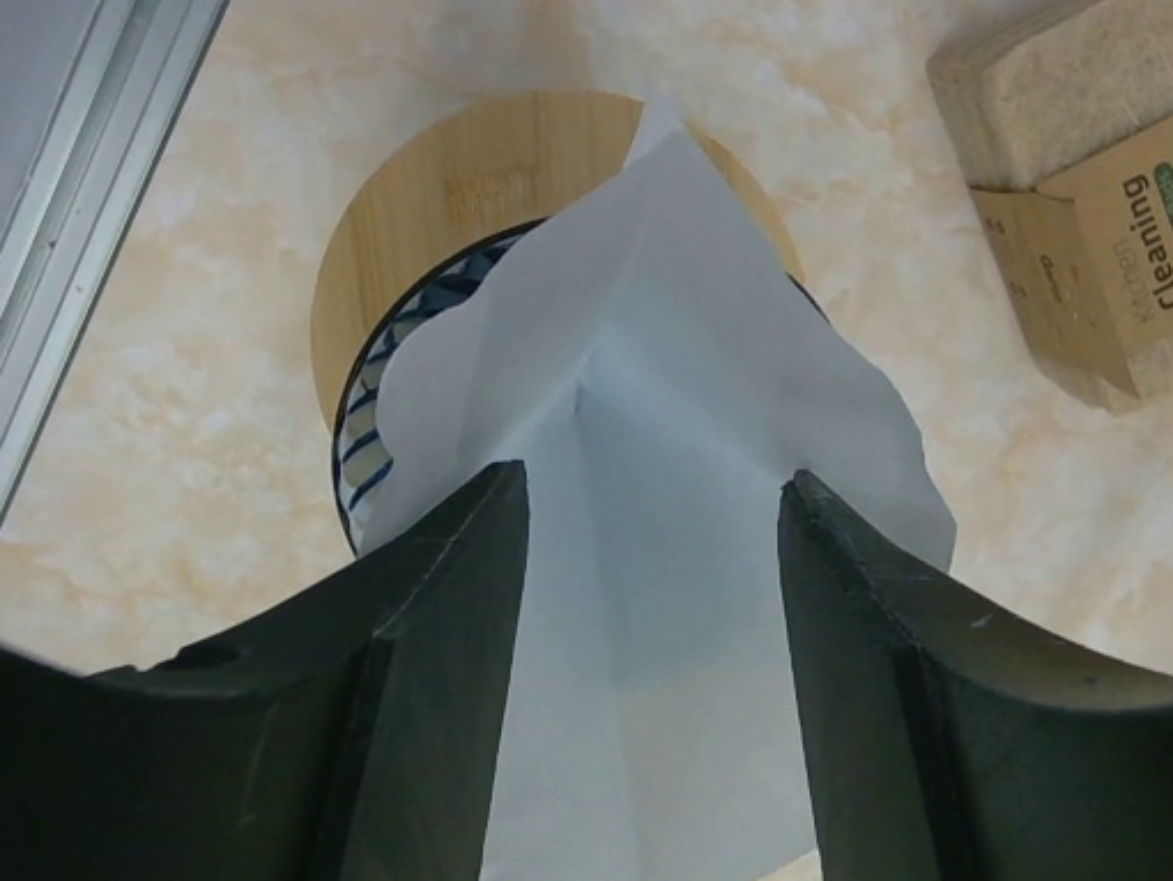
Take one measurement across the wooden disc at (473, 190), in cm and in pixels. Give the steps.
Actual size ≈ 8.3 cm
Opposite edges: (311, 333), (586, 92)
Size in the image = sqrt((586 - 311)^2 + (333 - 92)^2) = 366 px
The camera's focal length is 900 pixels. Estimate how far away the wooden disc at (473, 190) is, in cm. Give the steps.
Depth = focal length * actual size / size in the image = 900 * 8.3 / 366 = 20.4 cm
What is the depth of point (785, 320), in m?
0.146
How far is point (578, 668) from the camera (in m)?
0.151
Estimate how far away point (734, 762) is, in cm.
15.3
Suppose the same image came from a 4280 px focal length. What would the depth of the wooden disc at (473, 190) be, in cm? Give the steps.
Depth = focal length * actual size / size in the image = 4280 * 8.3 / 366 = 97.1 cm
